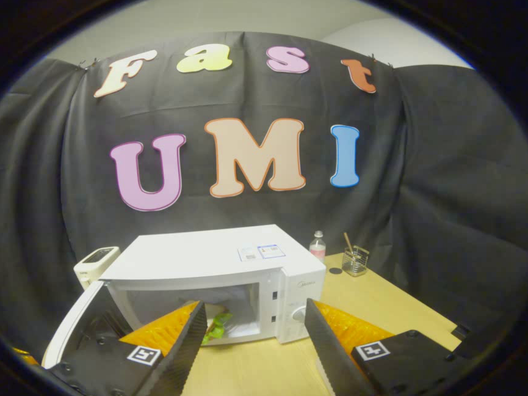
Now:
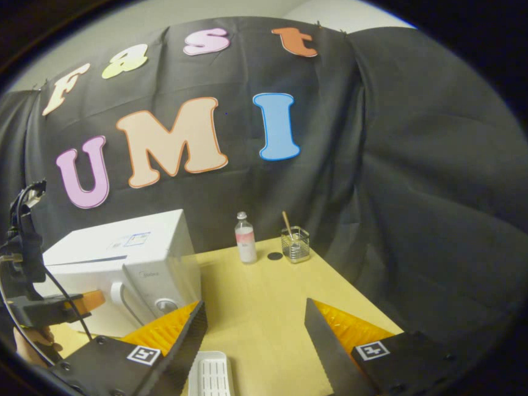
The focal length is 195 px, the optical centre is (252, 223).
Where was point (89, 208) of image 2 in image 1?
[147, 210]
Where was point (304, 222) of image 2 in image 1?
[354, 242]
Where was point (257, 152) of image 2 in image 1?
[328, 178]
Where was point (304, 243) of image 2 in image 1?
[362, 260]
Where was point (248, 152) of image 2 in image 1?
[321, 177]
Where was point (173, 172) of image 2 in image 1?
[257, 186]
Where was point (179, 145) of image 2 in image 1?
[267, 161]
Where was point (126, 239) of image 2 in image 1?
[254, 250]
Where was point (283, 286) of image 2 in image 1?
[353, 294]
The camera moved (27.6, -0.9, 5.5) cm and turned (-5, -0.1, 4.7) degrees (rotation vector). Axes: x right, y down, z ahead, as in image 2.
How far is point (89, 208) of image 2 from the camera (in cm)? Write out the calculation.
Match in image 1: (147, 210)
Lens distortion: too large to triangulate
Depth ≈ 57.9 cm
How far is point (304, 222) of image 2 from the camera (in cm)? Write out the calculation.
Match in image 1: (354, 242)
Lens distortion: too large to triangulate
Depth ≈ 80.8 cm
